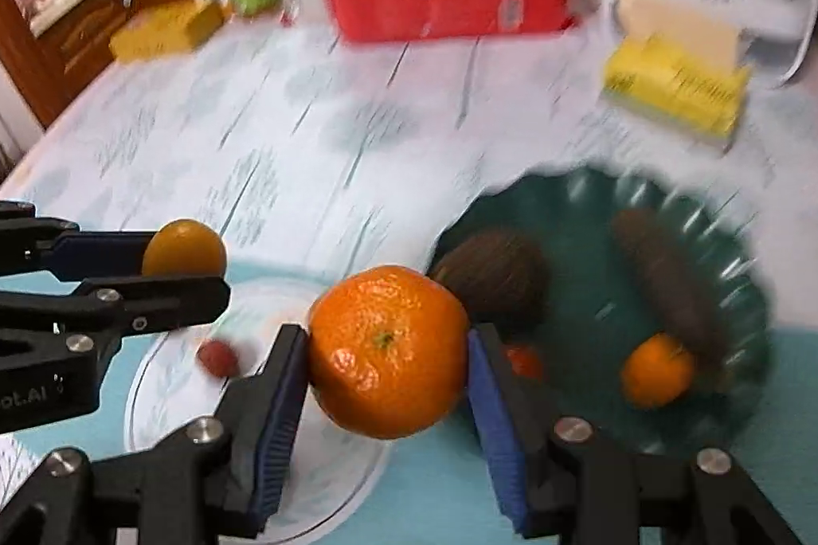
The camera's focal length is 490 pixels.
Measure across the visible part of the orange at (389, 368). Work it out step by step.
Actual span ≈ 4.5 cm
Edge pixels: (389, 265), (389, 440)
Apparent span = 440 - 265 = 175 px
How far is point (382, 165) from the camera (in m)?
0.427
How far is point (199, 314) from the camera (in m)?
0.144
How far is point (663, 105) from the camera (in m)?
0.378
